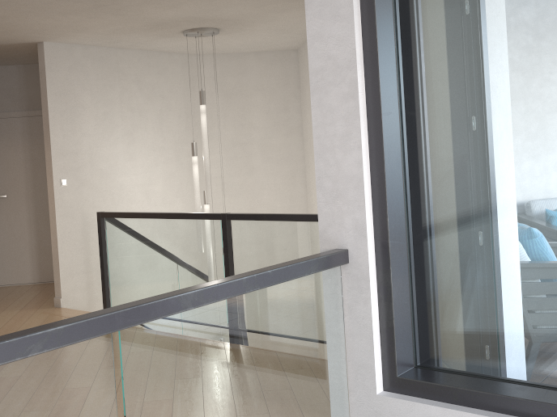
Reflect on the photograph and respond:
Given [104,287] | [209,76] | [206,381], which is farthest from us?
[209,76]

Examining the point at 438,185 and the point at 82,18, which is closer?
the point at 438,185

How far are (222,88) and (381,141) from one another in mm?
6605

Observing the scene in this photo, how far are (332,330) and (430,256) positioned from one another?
1.40 ft

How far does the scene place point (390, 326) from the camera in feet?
8.26

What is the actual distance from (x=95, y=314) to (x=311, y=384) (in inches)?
37.1

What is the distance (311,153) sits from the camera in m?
8.51

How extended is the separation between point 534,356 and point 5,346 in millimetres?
1634

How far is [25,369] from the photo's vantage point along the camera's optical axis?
1.56 m

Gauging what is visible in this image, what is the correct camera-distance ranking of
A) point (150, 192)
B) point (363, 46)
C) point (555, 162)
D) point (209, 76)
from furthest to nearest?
point (209, 76) → point (150, 192) → point (363, 46) → point (555, 162)

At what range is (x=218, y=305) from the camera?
2.04m

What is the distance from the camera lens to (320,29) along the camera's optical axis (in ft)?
8.24

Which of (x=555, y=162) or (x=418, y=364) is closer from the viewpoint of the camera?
(x=555, y=162)

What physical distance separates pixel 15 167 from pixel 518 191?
746 cm

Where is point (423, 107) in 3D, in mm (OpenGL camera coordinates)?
(497, 348, -2489)

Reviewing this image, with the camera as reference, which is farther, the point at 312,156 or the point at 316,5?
the point at 312,156

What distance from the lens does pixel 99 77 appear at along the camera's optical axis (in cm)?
757

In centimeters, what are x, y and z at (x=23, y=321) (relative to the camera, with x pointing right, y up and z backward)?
(-241, -106, -672)

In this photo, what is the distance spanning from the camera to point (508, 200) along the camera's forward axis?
234 centimetres

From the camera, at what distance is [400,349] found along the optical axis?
2539 millimetres

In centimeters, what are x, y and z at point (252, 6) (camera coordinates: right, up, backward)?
(-22, 173, -603)

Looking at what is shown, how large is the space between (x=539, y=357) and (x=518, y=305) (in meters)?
0.17

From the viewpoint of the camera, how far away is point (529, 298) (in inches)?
92.1
